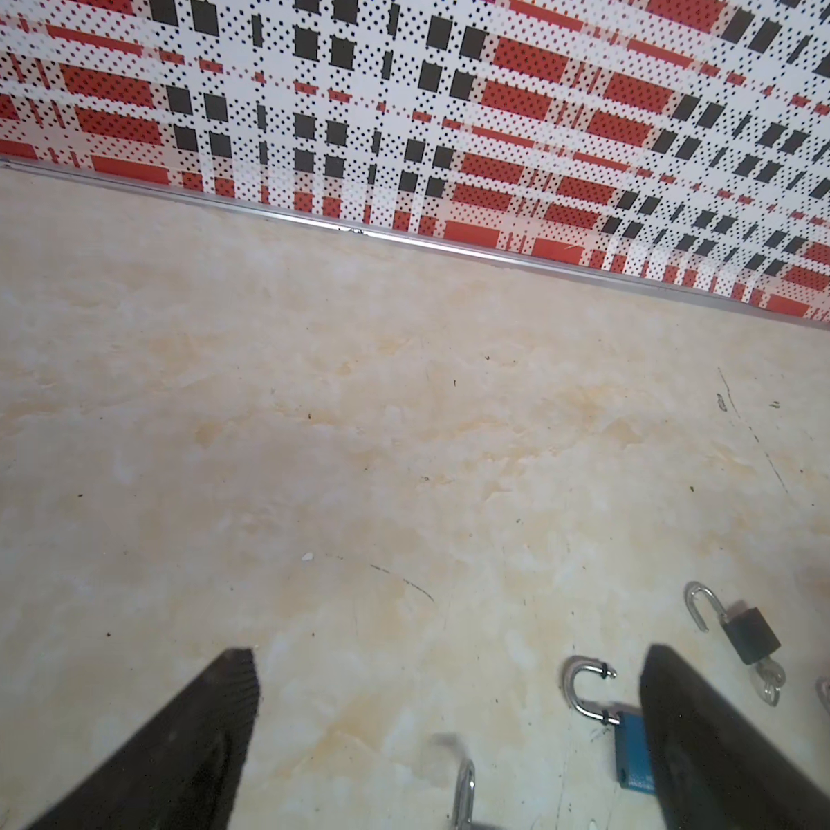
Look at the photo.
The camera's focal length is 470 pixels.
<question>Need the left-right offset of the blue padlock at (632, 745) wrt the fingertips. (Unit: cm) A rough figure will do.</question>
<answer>Right: 11 cm.</answer>
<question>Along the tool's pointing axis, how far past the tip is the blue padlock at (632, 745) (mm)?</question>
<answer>105 mm.</answer>
